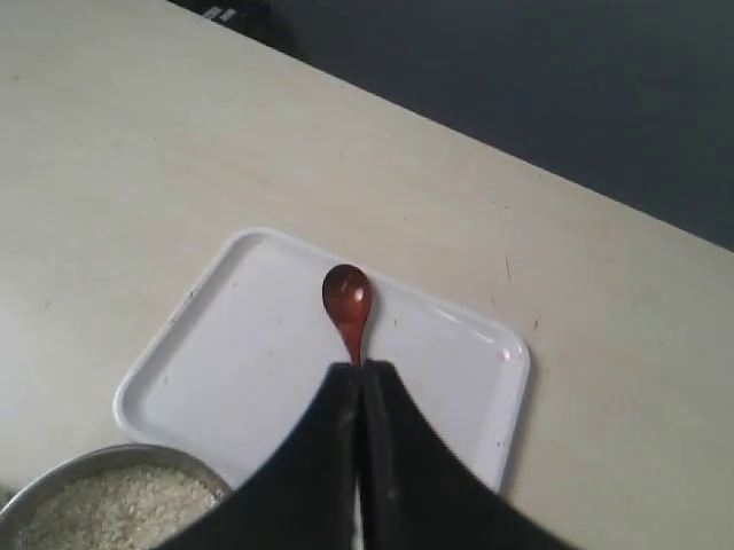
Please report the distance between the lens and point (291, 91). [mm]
609 mm.
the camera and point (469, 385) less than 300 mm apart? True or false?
False.
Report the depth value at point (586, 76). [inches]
27.2 in.
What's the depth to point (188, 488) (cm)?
32.4 cm.
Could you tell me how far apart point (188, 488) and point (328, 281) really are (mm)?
183 mm.
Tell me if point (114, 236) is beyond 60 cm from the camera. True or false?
False.
